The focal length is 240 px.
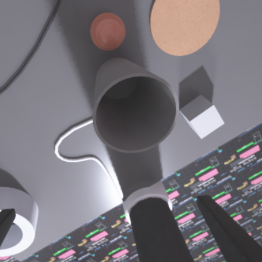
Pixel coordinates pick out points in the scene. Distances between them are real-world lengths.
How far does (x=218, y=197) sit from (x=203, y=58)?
64.40 inches

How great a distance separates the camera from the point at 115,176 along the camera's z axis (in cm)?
40.7

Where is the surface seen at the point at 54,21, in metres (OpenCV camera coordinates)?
(-0.089, -0.128, 0.270)

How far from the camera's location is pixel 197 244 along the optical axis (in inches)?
79.62

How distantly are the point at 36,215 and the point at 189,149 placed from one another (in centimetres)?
28.3

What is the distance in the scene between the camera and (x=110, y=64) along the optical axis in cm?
27.6

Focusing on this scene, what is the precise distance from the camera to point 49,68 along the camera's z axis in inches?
11.60

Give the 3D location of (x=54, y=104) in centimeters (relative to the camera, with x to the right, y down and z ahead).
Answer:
(-10.6, -3.7, 31.9)

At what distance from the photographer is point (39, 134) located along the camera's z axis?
33.7 centimetres

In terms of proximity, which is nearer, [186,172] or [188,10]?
[188,10]

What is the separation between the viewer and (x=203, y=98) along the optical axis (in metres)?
0.351

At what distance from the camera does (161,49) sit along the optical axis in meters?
0.314

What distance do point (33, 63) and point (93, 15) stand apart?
0.310ft

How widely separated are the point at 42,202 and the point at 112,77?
29.0 cm

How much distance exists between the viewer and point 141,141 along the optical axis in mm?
257
